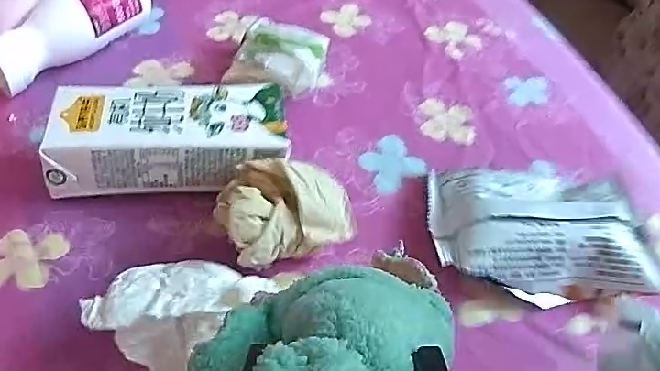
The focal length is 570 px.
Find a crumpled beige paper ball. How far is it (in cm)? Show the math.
Position in the image: (283, 211)
Edge pixels: (264, 159), (299, 256)
Size in pixels = sqrt((299 - 264)^2 + (256 - 159)^2) = 103 px
Real size: about 4.5 cm
Depth = focal length * real size / size in pixels = 570 * 4.5 / 103 = 24.9 cm
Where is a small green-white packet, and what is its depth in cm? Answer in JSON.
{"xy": [283, 55], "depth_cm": 30.0}
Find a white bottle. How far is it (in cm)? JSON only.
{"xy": [77, 26], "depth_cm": 29.7}
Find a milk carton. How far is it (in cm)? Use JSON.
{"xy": [159, 140], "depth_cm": 24.4}
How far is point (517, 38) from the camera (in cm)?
42.8
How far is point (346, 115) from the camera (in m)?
0.331
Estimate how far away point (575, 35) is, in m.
1.365
